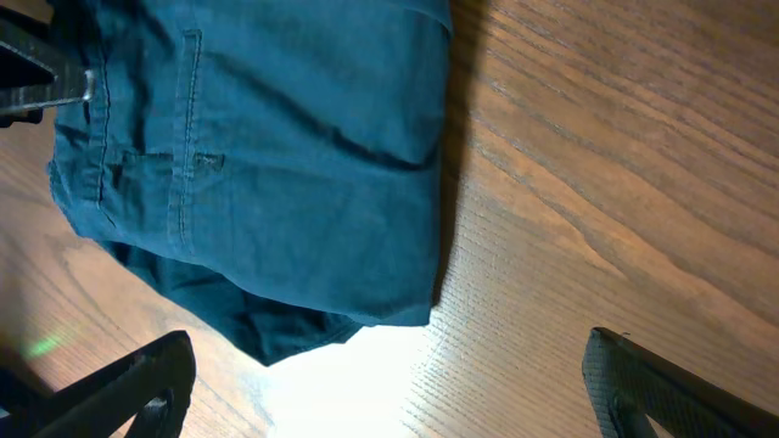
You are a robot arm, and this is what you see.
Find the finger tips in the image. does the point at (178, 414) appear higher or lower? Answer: lower
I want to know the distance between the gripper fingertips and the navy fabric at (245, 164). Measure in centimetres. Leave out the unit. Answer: 16.8
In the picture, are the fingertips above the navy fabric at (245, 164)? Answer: no
